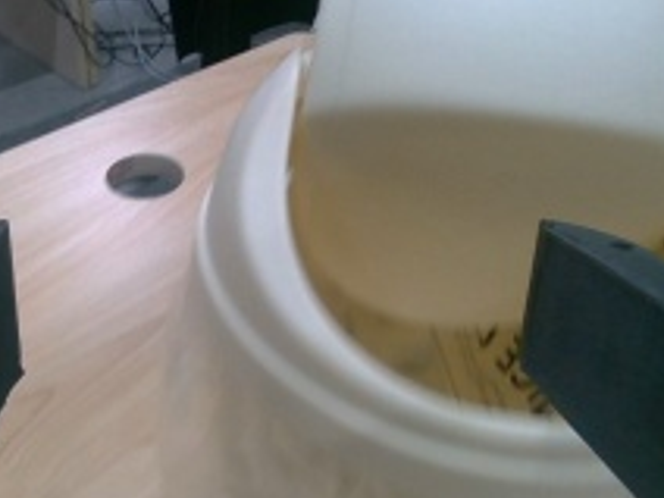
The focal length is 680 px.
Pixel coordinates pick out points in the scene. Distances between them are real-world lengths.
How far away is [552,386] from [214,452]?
104 mm

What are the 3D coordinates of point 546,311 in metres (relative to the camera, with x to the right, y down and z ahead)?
(0.029, 0.009, 0.101)

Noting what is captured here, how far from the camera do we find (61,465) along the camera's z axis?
26.5cm

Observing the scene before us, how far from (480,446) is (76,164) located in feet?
1.16

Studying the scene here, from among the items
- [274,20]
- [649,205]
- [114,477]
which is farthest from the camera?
[274,20]

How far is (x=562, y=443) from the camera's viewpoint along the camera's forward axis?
0.449ft

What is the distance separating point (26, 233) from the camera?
1.195 feet

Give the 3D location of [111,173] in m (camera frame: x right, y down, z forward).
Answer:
(-0.141, -0.048, 0.416)

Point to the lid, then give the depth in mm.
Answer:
[540, 48], 132 mm

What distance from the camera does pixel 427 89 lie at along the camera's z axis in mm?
135

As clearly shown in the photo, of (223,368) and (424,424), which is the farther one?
(223,368)

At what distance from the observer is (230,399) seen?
164mm

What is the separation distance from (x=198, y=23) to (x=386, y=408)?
142.5 centimetres

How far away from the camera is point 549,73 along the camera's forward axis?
13.3 cm

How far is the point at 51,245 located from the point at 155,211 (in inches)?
2.53

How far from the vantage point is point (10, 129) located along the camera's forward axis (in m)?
1.49

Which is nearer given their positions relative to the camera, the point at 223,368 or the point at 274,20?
the point at 223,368

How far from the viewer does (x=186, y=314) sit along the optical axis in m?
0.19
